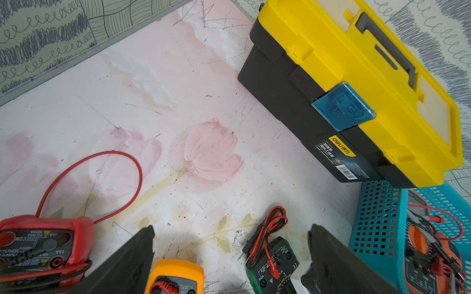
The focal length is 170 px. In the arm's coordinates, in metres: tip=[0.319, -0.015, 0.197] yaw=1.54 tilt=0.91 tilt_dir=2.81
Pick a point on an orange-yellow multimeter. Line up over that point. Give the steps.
Orange-yellow multimeter: pixel (177, 277)
Going straight down, the gripper lands at: (189, 223)
Gap right in the picture ≈ -0.014 m
Gap up in the picture ≈ -0.051 m
Picture right, in the arm's axes = (cos(yaw), sin(yaw)) = (cos(1.54), sin(1.54)) = (0.031, 1.000)
Picture up, in the arm's axes = (-sin(yaw), cos(yaw)) = (-1.000, 0.031)
Move = gap right · picture right + gap up · picture up = -0.014 · (0.031, 1.000) + (-0.051) · (-1.000, 0.031) = (0.051, -0.016) m
New position = tip + move = (0.319, -0.015) + (0.051, -0.016) = (0.370, -0.031) m
Distance to move = √(0.051² + (-0.016)²) = 0.053 m
Lined up already (within 0.02 m)? 0.053 ≥ 0.02, so no
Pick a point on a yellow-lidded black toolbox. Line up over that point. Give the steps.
Yellow-lidded black toolbox: pixel (331, 71)
Going straight down, the gripper lands at: (189, 223)
Gap right in the picture ≈ 0.149 m
Gap up in the picture ≈ 0.180 m
Picture right, in the arm's axes = (cos(yaw), sin(yaw)) = (cos(1.54), sin(1.54)) = (0.031, 1.000)
Picture up, in the arm's axes = (-sin(yaw), cos(yaw)) = (-1.000, 0.031)
Move = gap right · picture right + gap up · picture up = 0.149 · (0.031, 1.000) + 0.180 · (-1.000, 0.031) = (-0.175, 0.155) m
New position = tip + move = (0.319, -0.015) + (-0.175, 0.155) = (0.144, 0.140) m
Distance to move = √((-0.175)² + 0.155²) = 0.234 m
Lined up already (within 0.02 m)? 0.234 ≥ 0.02, so no
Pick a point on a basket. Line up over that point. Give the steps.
Basket: pixel (378, 234)
Going straight down, the gripper lands at: (189, 223)
Gap right in the picture ≈ 0.320 m
Gap up in the picture ≈ -0.018 m
Picture right, in the arm's axes = (cos(yaw), sin(yaw)) = (cos(1.54), sin(1.54)) = (0.031, 1.000)
Picture up, in the arm's axes = (-sin(yaw), cos(yaw)) = (-1.000, 0.031)
Move = gap right · picture right + gap up · picture up = 0.320 · (0.031, 1.000) + (-0.018) · (-1.000, 0.031) = (0.028, 0.319) m
New position = tip + move = (0.319, -0.015) + (0.028, 0.319) = (0.347, 0.304) m
Distance to move = √(0.028² + 0.319²) = 0.320 m
Lined up already (within 0.02 m)? 0.320 ≥ 0.02, so no
